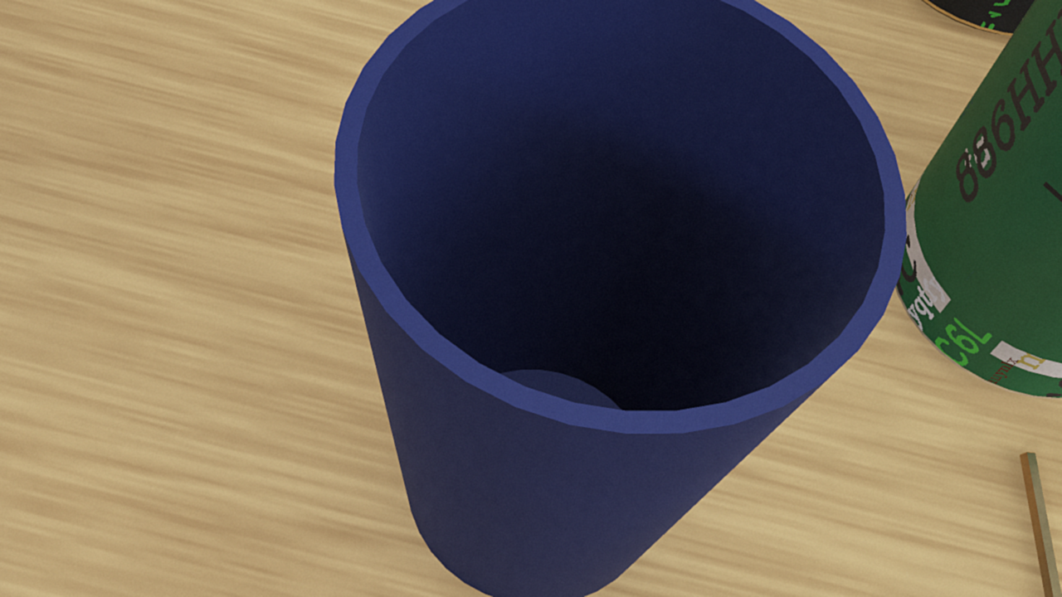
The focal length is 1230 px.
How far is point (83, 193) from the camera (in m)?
0.288
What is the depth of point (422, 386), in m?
0.162
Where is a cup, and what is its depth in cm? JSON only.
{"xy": [602, 264], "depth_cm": 24.0}
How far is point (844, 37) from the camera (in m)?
0.339
